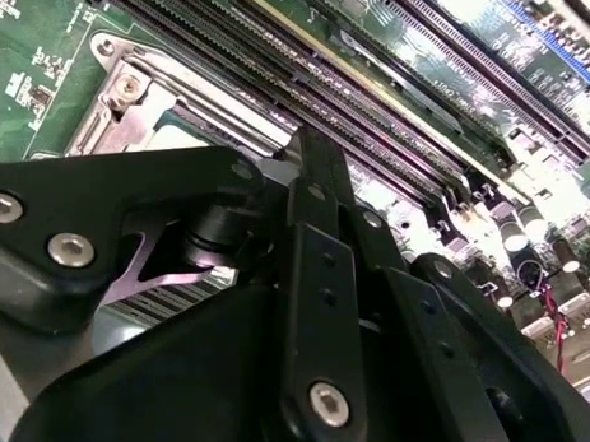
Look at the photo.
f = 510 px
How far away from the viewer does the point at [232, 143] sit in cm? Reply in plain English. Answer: That's 17.7 cm.
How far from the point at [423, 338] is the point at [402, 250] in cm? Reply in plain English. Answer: It comes to 12.6 cm.
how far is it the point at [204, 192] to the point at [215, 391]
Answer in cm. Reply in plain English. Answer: Best guess: 4.4 cm.
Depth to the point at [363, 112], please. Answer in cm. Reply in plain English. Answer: Roughly 17.1 cm from the viewpoint.
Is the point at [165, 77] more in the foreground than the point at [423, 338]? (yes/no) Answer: No.
